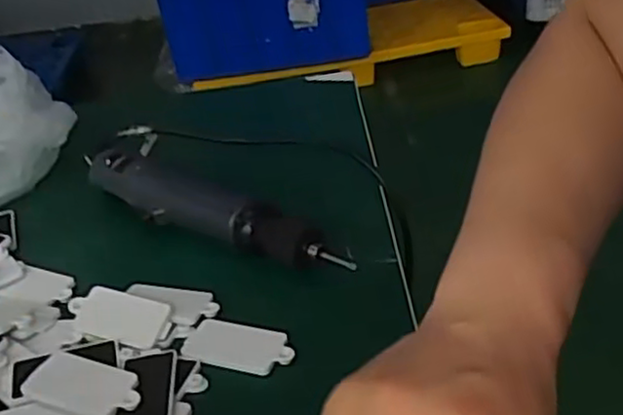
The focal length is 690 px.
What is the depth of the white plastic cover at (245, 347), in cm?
41.8
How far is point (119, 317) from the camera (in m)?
0.435
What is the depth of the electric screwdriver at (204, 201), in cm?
51.4
